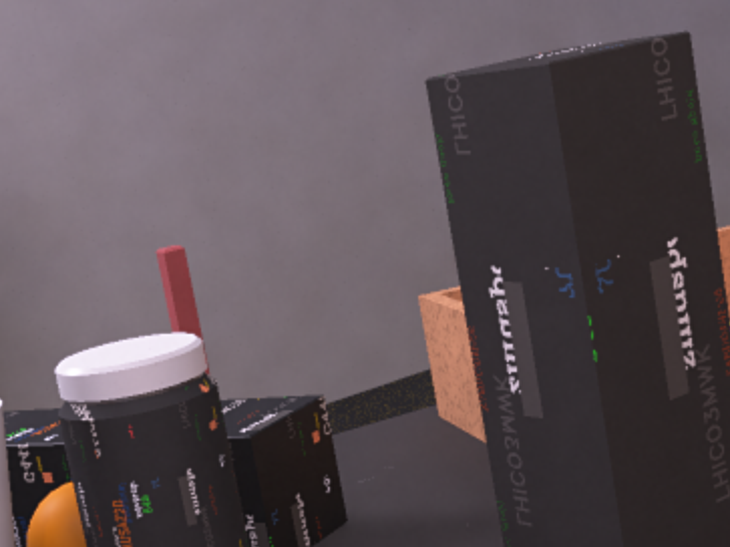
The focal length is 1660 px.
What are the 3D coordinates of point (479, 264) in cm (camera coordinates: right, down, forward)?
(4.2, -0.3, 61.1)

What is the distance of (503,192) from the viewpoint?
59.1 centimetres

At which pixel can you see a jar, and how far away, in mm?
(157, 495), 657 mm

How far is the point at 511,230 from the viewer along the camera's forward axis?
0.592m

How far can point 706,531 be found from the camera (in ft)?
1.998

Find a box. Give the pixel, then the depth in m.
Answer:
[602, 340], 0.576 m

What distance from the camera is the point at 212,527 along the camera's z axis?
66.8 centimetres

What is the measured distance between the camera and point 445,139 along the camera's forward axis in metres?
0.610

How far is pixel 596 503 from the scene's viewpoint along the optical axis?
0.590m

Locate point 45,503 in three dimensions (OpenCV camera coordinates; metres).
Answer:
(-0.147, 0.106, 0.754)

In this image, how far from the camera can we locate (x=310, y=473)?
2.603ft

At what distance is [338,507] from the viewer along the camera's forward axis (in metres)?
0.814
